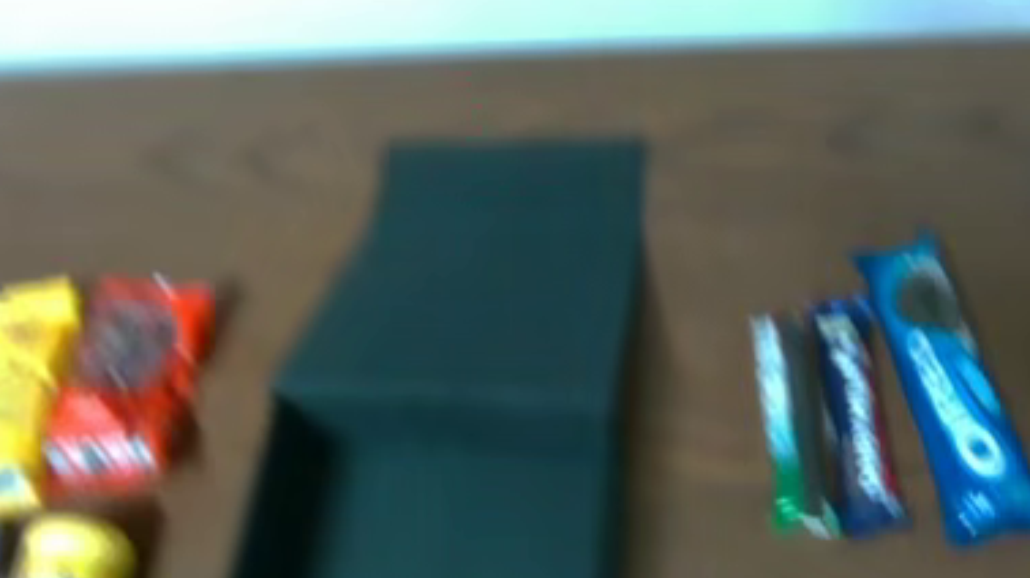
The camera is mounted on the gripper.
Now find how far the red snack packet @ x=123, y=404 is from the blue Oreo pack @ x=985, y=478.
Answer: 52.2 centimeters
how long is the red snack packet @ x=123, y=404
Answer: 14.8 centimeters
Tell me how wide the red snack packet @ x=123, y=404 is.
Answer: 8.3 centimeters
How far away does the red snack packet @ x=123, y=404 sit from the point where this was shot?
Answer: 57.5 centimeters
